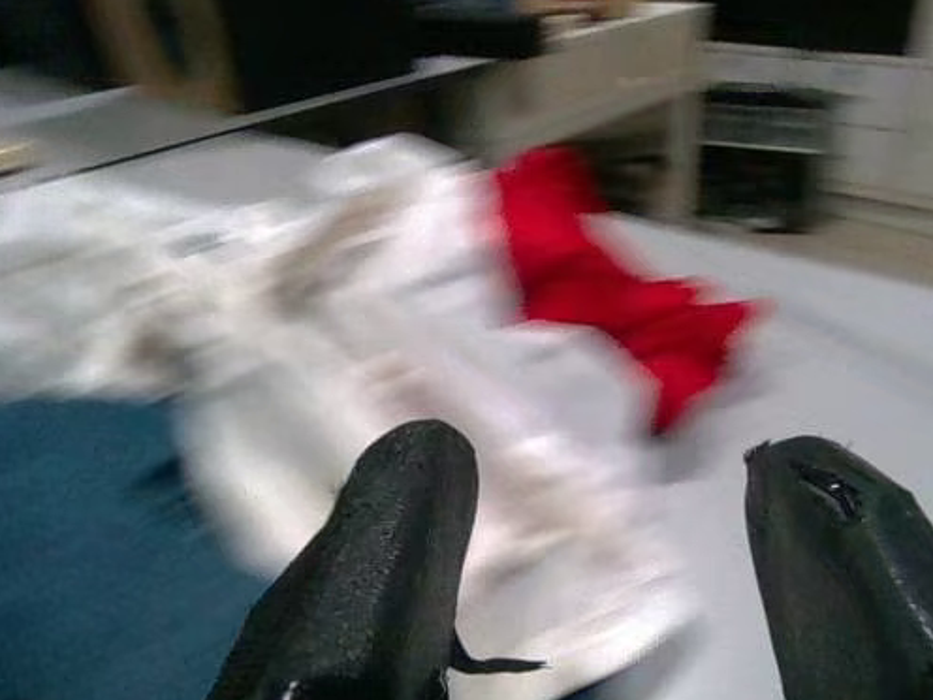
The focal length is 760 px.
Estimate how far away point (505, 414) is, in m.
0.250
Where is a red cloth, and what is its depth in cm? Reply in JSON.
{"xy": [604, 286], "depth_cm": 31.1}
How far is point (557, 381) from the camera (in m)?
0.261
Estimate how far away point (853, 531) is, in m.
0.072
